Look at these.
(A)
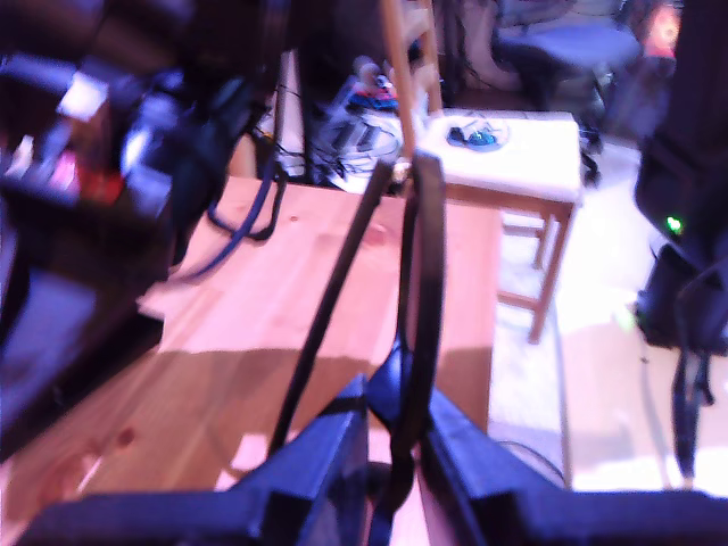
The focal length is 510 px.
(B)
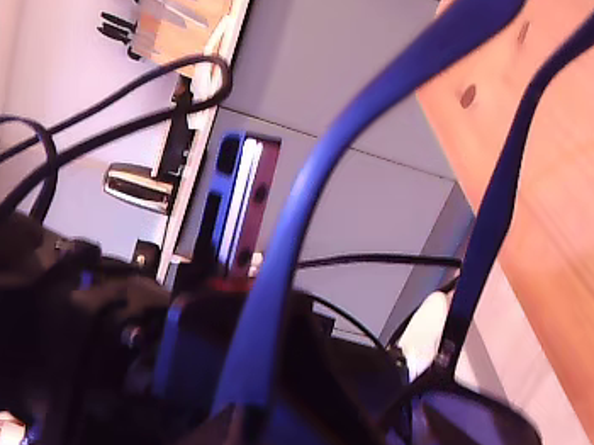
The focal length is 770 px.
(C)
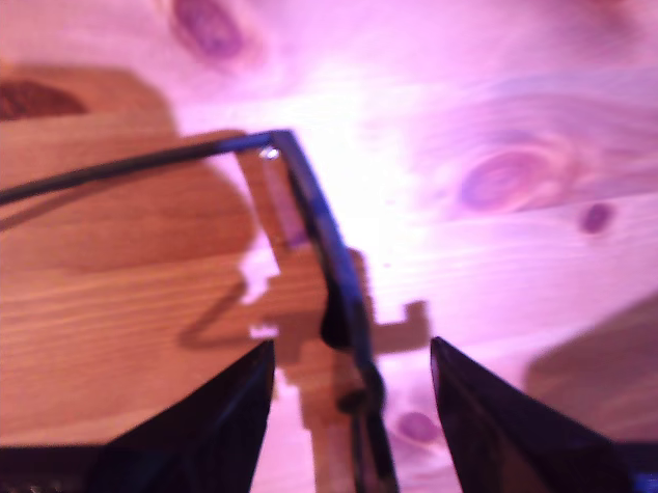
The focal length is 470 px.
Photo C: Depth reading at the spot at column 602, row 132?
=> 168 millimeters
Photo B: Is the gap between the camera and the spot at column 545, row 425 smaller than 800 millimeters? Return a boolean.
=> true
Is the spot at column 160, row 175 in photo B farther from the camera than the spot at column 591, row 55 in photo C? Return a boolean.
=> true
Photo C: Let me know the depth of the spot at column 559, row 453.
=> 69 millimeters
